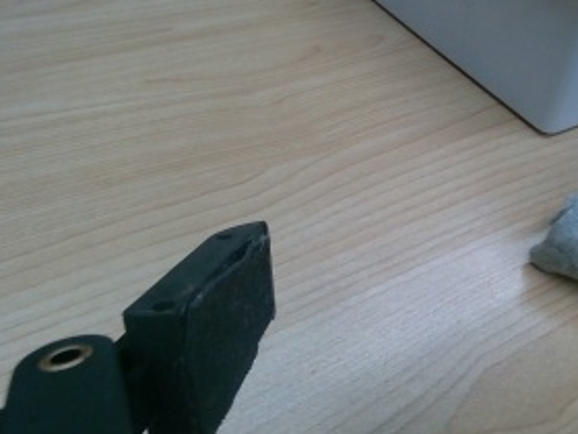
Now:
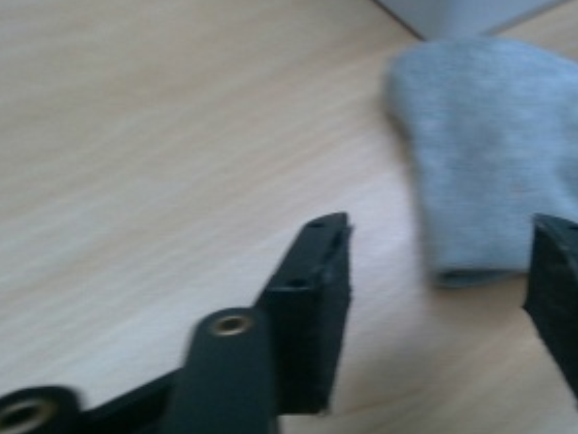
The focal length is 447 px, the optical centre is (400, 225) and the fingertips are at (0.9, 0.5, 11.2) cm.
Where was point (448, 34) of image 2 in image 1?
[552, 120]
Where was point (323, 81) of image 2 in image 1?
[444, 150]
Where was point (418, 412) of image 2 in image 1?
out of view
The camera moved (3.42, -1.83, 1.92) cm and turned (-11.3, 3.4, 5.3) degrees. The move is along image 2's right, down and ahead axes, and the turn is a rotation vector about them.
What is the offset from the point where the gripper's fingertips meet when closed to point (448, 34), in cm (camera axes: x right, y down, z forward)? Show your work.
Same point in image 1: (552, 120)
Lens distortion: small
Corrected for the turn = (552, 120) rotated by (11.3, -3.4, -5.3) degrees = (518, 11)
Shift in x = 518 - 448 = 70 px
Pixels from centre = 518 - 400 = 118 px
Depth = (focal length * move right - pixels from centre * move ahead) / shift = (447 * 3.42 - 118 * 1.92) / 70 = (1528.74 - 226.56) / 70 = 1302.18 / 70 = 18.6 cm
Right of the camera = (x - centre x) * depth / focal length = (448 - 400) * 18.6 / 447 = 2.0 cm
Down from the camera = (y - centre y) * depth / focal length = (34 - 225) * 18.6 / 447 = -7.9 cm
Offset = (right, down, depth) - fingertips = (2.0, -7.9, 18.6) - (0.9, 0.5, 11.2) = (1.1, -8.4, 7.4) cm
Would closing now pinch that exact spot? no
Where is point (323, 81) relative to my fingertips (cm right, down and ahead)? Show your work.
Same point in image 1: (444, 150)
Lens distortion: small
Corrected for the turn = (444, 150) rotated by (11.3, -3.4, -5.3) degrees = (407, 53)
Shift in x = 407 - 323 = 84 px
Pixels from centre = 407 - 400 = 7 px
Depth = (focal length * move right - pixels from centre * move ahead) / shift = (447 * 3.42 - 7 * 1.92) / 84 = (1528.74 - 13.44) / 84 = 1515.3 / 84 = 18.0 cm
Right of the camera = (x - centre x) * depth / focal length = (323 - 400) * 18.0 / 447 = -3.1 cm
Down from the camera = (y - centre y) * depth / focal length = (81 - 225) * 18.0 / 447 = -5.8 cm
Offset = (right, down, depth) - fingertips = (-3.1, -5.8, 18.0) - (0.9, 0.5, 11.2) = (-4.0, -6.3, 6.8) cm
Would closing now pinch that exact spot? no
